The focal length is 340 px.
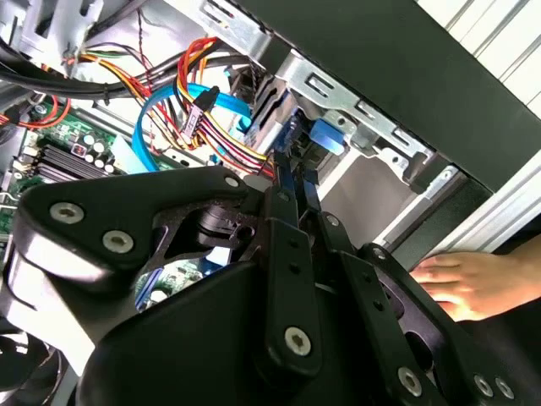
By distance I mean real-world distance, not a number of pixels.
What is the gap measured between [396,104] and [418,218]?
0.215 ft

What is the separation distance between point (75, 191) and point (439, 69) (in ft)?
0.44

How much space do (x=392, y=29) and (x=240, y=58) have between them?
118 mm

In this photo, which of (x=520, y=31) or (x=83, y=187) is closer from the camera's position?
(x=83, y=187)

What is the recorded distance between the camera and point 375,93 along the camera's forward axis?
5.31 inches

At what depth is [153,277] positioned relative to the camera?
0.39m

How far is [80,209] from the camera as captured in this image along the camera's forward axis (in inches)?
2.81

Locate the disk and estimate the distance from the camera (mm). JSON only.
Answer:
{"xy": [325, 135], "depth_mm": 153}

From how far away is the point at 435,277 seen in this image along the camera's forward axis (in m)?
0.41

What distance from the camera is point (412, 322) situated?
3.98 inches

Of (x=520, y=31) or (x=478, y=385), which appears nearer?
(x=478, y=385)

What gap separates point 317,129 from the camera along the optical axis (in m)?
0.15

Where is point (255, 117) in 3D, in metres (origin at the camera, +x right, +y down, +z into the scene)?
(-0.009, -0.056, 0.221)

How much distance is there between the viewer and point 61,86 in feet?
0.69

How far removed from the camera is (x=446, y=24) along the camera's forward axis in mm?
283

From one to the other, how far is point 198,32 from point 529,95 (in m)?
0.32

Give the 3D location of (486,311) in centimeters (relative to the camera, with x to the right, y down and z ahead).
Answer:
(27.2, 13.9, 41.5)

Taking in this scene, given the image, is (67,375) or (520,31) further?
(67,375)
